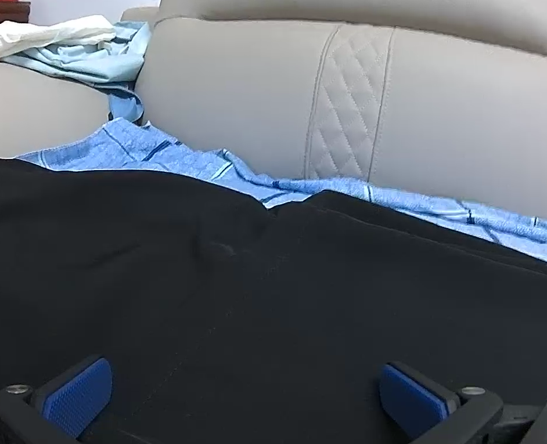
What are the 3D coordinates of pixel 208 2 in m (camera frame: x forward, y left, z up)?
(0.605, 0.096, 0.344)

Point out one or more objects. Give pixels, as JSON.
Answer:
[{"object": "black pants", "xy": [252, 298]}]

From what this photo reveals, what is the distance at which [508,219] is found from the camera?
435 millimetres

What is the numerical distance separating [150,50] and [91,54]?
0.11m

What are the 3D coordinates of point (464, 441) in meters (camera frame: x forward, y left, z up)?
(0.066, -0.036, -0.039)

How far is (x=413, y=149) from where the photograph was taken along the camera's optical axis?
1.580ft

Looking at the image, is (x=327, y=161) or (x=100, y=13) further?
(x=100, y=13)

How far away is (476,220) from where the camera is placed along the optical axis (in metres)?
0.42

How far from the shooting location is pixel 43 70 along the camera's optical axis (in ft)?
1.85

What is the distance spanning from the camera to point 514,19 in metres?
0.46

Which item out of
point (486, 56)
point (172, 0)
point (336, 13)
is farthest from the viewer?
point (172, 0)

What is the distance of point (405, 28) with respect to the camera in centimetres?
51.7

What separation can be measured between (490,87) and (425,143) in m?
0.11

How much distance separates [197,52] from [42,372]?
1.812 feet

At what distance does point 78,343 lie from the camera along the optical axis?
147mm

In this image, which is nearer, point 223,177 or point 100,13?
point 223,177

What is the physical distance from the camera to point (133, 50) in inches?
26.06

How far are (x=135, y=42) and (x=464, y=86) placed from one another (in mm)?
518
